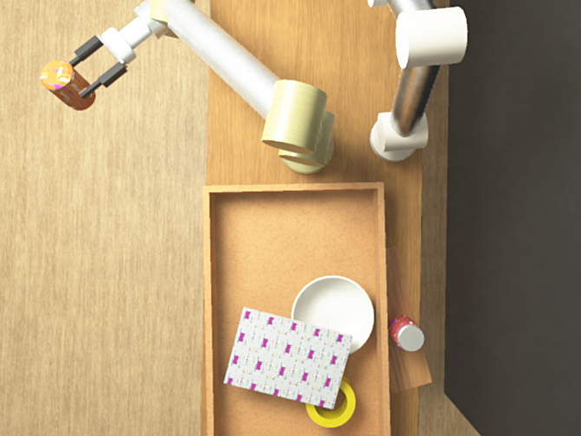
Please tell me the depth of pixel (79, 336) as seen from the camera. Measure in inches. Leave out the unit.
71.4
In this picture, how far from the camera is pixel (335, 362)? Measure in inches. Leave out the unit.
42.0
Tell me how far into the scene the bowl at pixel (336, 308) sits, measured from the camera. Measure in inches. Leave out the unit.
44.8
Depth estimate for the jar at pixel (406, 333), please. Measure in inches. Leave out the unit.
40.4
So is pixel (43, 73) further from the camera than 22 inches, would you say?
yes
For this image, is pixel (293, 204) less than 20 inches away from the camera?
no
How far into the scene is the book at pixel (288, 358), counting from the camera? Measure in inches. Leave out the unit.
42.0
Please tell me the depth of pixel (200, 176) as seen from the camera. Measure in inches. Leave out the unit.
71.4
